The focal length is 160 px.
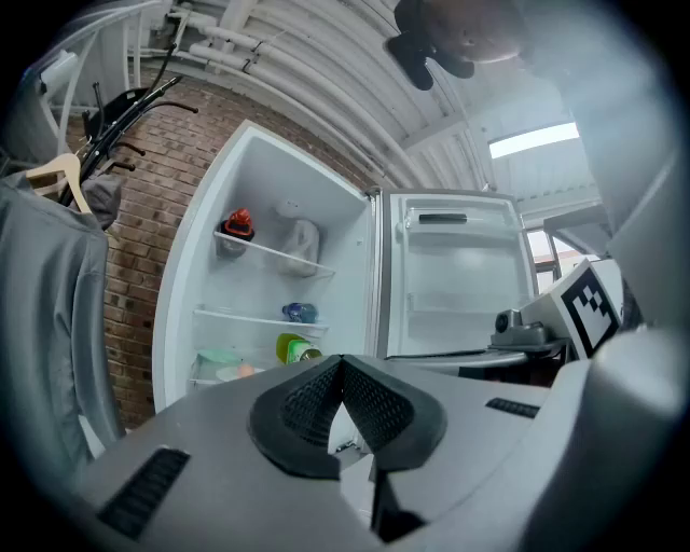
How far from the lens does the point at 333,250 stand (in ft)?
2.065

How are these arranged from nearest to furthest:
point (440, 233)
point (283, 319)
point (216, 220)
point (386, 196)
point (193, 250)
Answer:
1. point (193, 250)
2. point (216, 220)
3. point (440, 233)
4. point (386, 196)
5. point (283, 319)

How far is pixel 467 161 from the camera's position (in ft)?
5.392

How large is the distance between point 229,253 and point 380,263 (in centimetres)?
52.1

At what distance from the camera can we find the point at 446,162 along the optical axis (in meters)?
1.747

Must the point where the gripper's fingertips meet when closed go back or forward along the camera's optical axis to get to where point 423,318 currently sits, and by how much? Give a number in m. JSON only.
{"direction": "forward", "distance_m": 0.245}

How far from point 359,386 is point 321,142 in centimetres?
173.8

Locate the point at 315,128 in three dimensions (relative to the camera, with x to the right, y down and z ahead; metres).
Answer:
(-0.254, -1.300, 1.151)

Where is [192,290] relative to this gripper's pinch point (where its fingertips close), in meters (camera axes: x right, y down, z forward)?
(-0.319, -0.020, 0.153)

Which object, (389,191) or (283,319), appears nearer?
(389,191)

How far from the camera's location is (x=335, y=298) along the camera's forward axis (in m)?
0.551

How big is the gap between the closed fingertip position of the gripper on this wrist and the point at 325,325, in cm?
46.3

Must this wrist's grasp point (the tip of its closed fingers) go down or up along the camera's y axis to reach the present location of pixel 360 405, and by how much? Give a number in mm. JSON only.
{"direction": "down", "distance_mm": 26}

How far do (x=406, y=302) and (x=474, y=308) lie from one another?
16.6 cm

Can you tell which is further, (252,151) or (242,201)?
(242,201)

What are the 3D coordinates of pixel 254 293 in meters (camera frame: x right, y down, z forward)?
(-0.379, 0.082, 0.641)

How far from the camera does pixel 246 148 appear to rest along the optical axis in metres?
0.304

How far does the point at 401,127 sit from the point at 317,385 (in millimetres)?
2241

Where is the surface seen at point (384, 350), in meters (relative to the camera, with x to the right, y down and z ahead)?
(0.099, 0.188, 0.372)

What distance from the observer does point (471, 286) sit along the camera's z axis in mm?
334

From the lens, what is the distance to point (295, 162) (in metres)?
0.383

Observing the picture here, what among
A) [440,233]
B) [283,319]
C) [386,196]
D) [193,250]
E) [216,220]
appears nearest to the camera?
[193,250]

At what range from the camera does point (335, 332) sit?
51.2cm

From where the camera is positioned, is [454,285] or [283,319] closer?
[454,285]

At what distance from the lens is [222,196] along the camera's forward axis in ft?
0.996

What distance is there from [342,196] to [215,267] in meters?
0.553

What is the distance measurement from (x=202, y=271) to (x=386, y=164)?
190.6 cm
